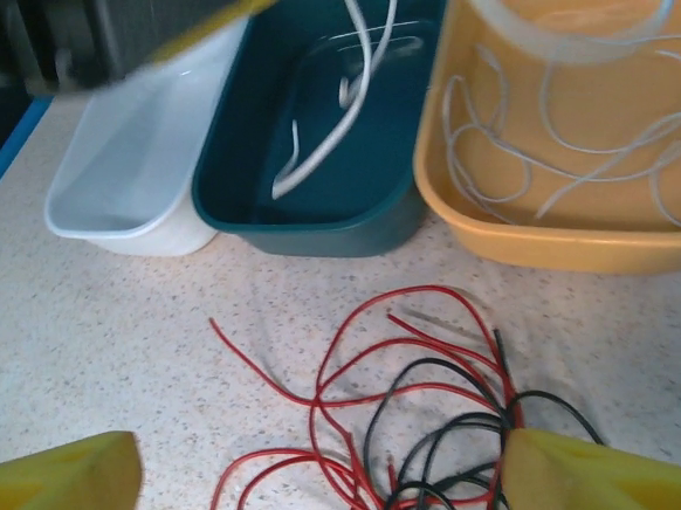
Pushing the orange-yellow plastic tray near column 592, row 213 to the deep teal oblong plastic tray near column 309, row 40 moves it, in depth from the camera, farther
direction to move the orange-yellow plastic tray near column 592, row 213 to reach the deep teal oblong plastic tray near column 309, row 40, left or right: left
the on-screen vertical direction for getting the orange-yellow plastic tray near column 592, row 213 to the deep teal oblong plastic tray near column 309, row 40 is up
